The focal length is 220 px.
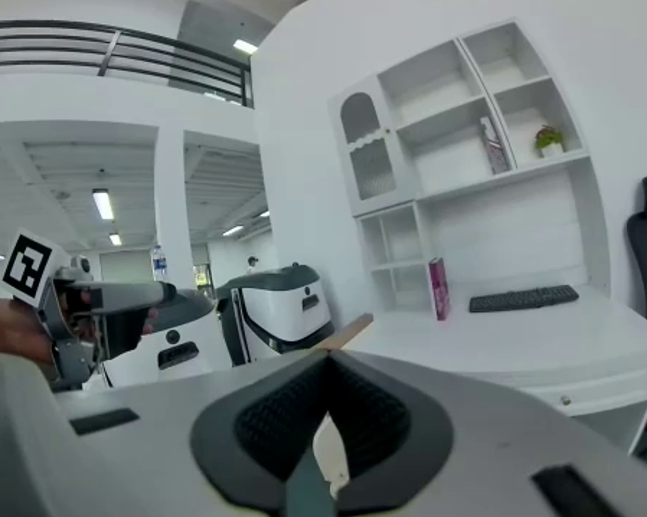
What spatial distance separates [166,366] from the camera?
0.725 meters

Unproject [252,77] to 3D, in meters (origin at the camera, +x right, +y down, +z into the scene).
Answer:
(-0.920, -2.304, 2.171)

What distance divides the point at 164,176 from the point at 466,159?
212.4cm

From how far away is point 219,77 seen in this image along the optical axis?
6.817 ft

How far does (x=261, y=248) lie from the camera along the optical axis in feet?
19.344

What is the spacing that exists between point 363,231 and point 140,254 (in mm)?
6868

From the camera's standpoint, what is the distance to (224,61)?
2086mm

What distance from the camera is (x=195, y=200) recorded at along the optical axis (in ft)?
13.070

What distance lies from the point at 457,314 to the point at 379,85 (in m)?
1.137

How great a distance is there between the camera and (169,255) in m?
1.484

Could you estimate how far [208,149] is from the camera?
2.106m

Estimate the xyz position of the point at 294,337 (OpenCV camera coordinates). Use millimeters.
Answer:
(-171, 473, 1260)

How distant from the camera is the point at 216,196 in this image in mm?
4080

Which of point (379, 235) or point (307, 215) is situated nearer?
point (379, 235)

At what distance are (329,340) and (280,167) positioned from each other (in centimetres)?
160.3

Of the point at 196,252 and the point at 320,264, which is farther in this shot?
the point at 196,252

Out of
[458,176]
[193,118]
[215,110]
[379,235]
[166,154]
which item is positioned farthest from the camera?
[215,110]

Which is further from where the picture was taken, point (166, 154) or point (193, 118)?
point (193, 118)

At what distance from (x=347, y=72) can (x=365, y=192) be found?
1.097 metres

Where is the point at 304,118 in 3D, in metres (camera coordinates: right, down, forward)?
(-0.165, -1.196, 1.642)

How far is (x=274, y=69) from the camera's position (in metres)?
1.860

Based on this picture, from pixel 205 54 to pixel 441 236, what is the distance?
3.401 meters

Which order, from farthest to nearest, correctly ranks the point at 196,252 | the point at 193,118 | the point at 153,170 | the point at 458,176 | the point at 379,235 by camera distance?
the point at 196,252
the point at 153,170
the point at 193,118
the point at 379,235
the point at 458,176
